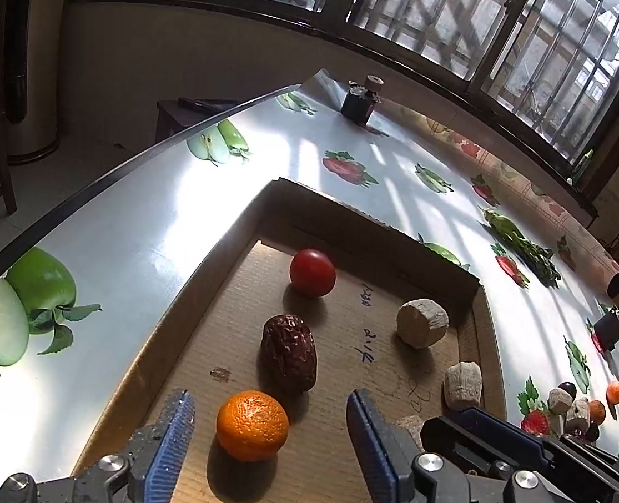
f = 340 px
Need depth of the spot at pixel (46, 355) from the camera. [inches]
It's 5.3 inches away.
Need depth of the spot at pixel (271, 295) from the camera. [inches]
It's 8.9 inches away.
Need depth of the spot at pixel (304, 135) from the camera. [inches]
It's 18.4 inches away.
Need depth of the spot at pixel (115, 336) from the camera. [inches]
It's 6.4 inches away.
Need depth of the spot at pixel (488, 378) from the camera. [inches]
It's 8.3 inches away.
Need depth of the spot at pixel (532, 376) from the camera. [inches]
It's 11.0 inches away.
